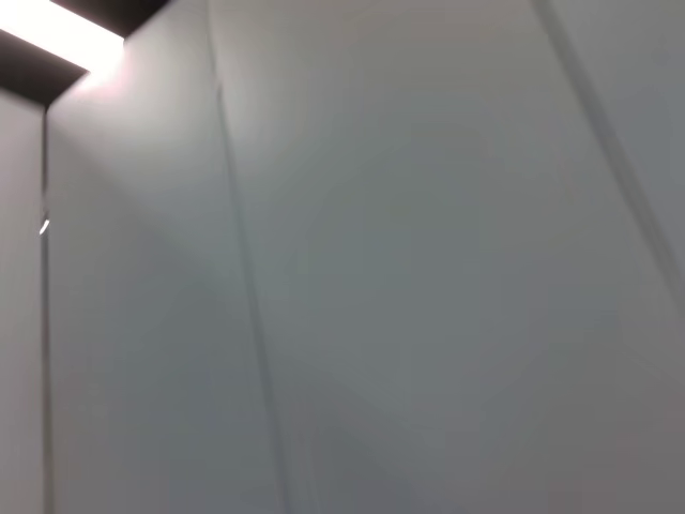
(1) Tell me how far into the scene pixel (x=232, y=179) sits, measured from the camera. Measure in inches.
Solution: 28
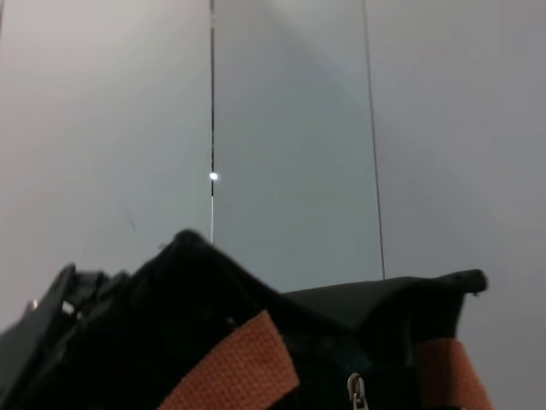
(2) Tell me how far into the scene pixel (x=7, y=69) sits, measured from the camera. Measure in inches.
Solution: 29
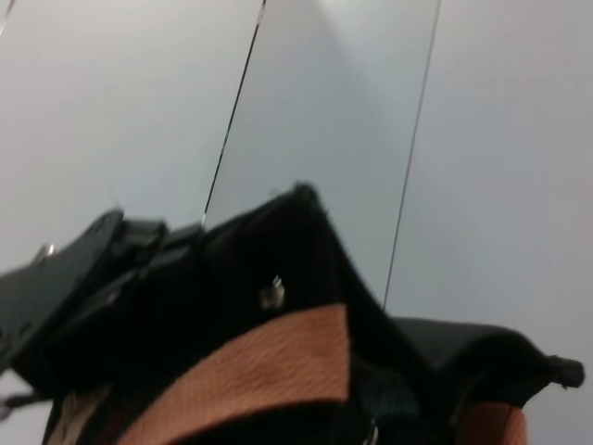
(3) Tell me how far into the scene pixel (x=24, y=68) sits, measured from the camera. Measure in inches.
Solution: 29
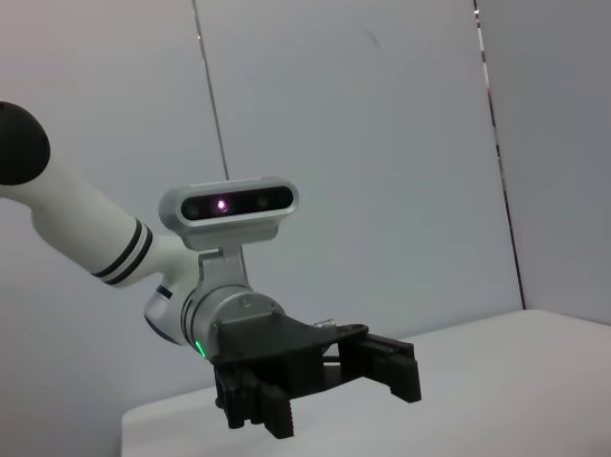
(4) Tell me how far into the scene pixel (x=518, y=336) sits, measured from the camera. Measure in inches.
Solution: 36
